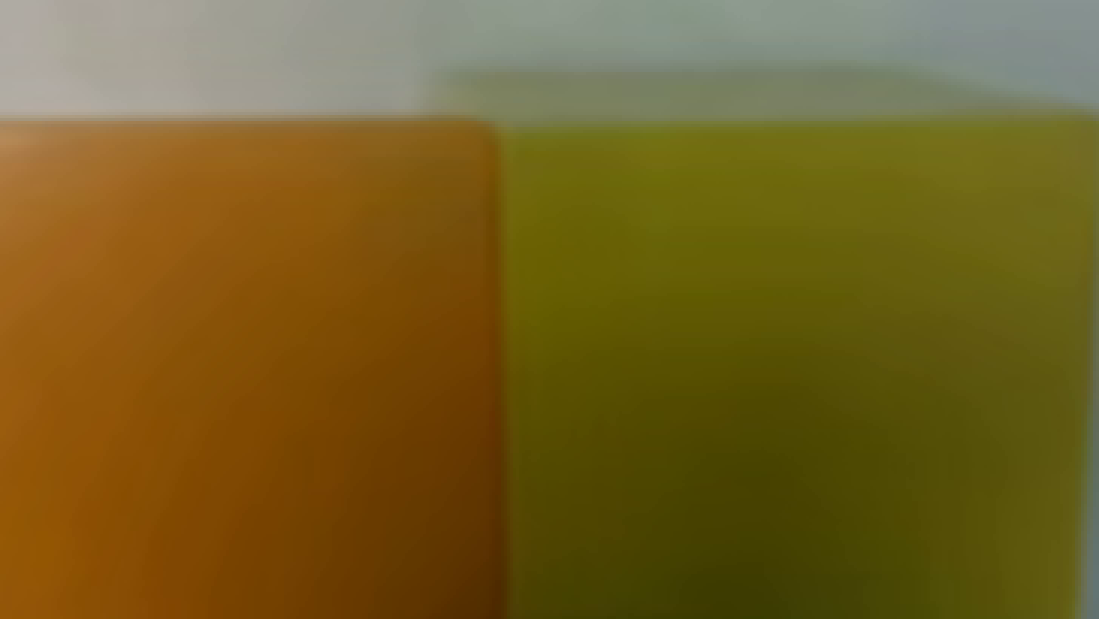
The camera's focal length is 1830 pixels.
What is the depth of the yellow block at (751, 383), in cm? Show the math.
Actual size ≈ 3.9 cm
Endpoints: (510, 404), (1087, 356)
Size in pixels = √((1087 - 510)² + (404 - 356)²) = 579 px
Distance = focal length · actual size / size in pixels = 1830 · 3.9 / 579 = 12.3 cm
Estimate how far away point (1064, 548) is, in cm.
12.4
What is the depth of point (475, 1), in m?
0.146
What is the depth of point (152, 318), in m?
0.108
